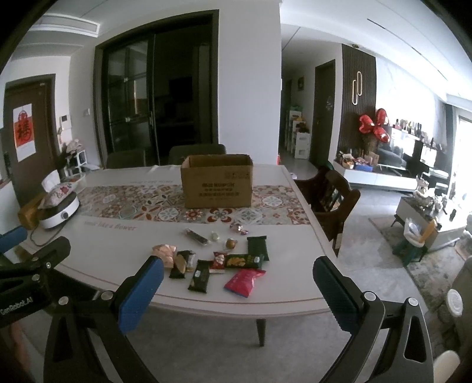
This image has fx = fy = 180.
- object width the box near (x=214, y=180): 223 millimeters.
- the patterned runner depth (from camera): 635 millimeters.
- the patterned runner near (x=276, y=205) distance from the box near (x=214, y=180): 236 millimeters.
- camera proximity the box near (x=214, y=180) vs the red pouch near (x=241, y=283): The red pouch.
